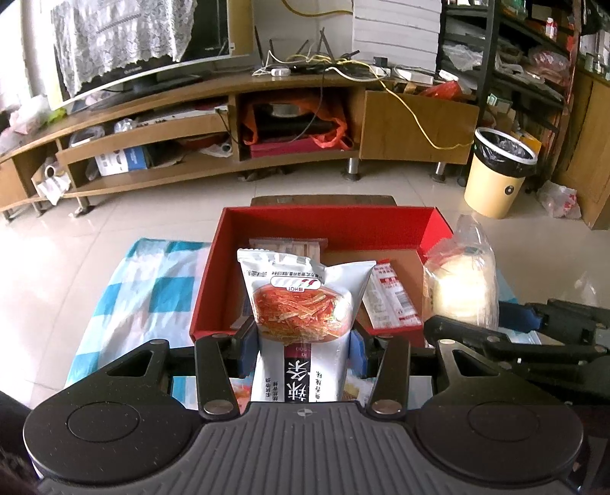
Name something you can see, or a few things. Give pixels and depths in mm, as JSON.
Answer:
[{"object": "red box", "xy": [324, 225], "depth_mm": 370}, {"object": "upright white pouch", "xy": [301, 305], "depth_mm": 132}]

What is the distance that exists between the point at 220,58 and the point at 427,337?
1.046m

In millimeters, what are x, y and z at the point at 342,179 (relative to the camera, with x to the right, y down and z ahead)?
(145, -295, 1038)

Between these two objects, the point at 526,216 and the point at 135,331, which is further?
the point at 526,216

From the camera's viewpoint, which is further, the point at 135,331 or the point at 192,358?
the point at 135,331

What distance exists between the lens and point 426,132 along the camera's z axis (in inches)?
32.20

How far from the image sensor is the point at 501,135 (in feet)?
2.737

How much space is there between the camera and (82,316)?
60.1 centimetres

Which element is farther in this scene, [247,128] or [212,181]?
[212,181]

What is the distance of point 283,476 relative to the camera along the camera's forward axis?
0.131 feet

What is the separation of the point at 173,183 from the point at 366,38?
3.247 ft

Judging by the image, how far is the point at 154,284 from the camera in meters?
0.336

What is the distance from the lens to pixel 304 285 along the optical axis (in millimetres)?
133

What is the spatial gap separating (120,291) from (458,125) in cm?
103.4

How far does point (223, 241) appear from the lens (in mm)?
324

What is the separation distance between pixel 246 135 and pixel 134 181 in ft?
1.429

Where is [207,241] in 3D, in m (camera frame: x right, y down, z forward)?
(-0.287, -0.049, 0.809)

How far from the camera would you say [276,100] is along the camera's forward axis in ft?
2.700
